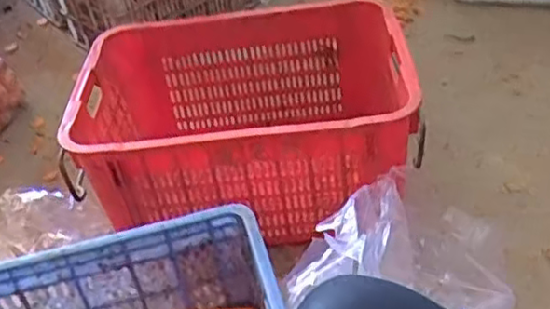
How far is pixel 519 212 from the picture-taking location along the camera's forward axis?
127.6cm

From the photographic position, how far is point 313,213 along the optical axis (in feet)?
4.030

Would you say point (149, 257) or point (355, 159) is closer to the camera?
point (149, 257)

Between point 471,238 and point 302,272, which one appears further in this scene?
point 471,238

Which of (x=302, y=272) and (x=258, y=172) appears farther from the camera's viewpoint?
(x=258, y=172)

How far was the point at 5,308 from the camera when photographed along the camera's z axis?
100.0cm

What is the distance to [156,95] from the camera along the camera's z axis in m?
1.547

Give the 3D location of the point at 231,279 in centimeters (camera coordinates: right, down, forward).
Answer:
(-6.7, 19.4, 106.0)

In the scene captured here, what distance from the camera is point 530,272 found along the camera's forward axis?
1.151 m

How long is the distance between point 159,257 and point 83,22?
124.2cm

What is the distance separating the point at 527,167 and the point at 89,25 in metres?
1.309

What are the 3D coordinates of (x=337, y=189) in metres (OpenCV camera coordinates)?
(0.110, 0.061, 1.183)

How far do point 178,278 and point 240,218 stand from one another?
0.472ft

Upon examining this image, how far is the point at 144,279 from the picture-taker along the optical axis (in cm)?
101.7

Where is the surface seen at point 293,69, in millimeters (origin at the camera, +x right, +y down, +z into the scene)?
(42, -195, 1540)

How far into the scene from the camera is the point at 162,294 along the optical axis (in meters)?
1.044

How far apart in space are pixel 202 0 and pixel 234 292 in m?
1.285

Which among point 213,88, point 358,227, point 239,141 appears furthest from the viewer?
point 213,88

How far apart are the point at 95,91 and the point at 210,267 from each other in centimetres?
53.1

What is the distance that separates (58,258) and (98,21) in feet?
3.817

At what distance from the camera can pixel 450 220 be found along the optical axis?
3.701ft

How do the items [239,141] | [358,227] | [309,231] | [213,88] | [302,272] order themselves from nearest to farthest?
[302,272]
[358,227]
[239,141]
[309,231]
[213,88]

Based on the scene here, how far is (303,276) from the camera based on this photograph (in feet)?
2.723
